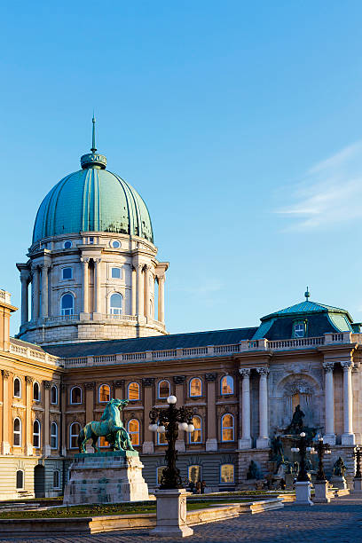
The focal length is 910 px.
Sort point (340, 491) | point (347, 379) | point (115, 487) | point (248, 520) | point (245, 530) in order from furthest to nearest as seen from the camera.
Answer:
point (347, 379), point (340, 491), point (115, 487), point (248, 520), point (245, 530)

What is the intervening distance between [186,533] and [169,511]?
1146 millimetres

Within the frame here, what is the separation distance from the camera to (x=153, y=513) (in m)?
35.9

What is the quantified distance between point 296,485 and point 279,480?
1069 inches

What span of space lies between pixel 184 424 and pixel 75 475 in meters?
19.8

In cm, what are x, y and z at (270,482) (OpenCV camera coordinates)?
(750, 1772, 7662)

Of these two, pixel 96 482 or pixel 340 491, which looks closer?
pixel 96 482

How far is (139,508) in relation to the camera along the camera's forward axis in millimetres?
40281

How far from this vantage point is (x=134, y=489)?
51.9 m

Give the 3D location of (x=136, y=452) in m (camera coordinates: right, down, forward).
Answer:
(-2.65, 10.73, 53.91)

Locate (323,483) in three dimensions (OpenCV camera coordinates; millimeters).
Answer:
(8234, 12236, 52688)

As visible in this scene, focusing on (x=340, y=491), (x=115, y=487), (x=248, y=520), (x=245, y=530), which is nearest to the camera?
(x=245, y=530)

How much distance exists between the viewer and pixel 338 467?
251 feet

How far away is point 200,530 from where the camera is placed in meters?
32.6

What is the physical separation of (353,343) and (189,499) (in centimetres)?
3396

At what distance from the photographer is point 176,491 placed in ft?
103

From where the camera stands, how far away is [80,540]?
94.0 ft

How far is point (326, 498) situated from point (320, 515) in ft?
48.0

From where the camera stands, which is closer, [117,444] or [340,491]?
[117,444]

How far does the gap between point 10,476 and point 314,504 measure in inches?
1413

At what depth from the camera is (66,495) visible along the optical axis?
5256cm

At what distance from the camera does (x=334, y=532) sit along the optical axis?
29.4m

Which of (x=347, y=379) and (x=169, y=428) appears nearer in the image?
(x=169, y=428)
